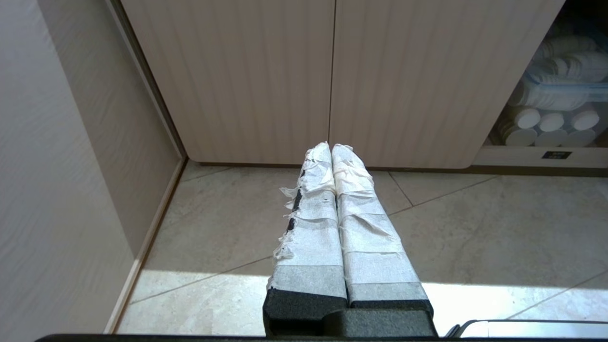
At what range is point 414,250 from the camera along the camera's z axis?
81.6 centimetres

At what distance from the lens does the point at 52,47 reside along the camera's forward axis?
1.738 ft

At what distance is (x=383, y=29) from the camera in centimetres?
63.2

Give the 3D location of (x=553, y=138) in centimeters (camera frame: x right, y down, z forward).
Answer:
(72.3, -9.2, 90.2)

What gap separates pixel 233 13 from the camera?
2.049ft

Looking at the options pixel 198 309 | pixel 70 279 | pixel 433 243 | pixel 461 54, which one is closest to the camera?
pixel 70 279

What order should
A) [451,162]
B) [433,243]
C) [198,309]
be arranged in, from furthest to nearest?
[451,162]
[433,243]
[198,309]

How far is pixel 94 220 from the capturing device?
2.101 ft

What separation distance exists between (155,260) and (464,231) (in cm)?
82.8

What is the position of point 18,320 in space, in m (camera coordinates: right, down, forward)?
(-0.442, 0.230, 0.481)

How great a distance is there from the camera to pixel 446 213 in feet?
2.93

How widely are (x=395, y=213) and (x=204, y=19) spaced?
0.68 m

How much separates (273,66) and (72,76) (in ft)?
1.26

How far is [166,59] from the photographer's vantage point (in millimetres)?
717

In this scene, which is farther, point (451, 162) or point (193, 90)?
point (451, 162)

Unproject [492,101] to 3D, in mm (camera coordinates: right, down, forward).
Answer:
(451, -166, 750)

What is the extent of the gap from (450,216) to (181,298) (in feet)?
2.43

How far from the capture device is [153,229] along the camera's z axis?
2.791 feet

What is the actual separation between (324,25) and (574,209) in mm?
872

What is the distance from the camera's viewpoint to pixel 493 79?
0.70 meters

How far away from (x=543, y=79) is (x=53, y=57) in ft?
3.51

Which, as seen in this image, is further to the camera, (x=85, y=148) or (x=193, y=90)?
(x=193, y=90)

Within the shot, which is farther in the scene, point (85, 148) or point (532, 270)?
point (532, 270)
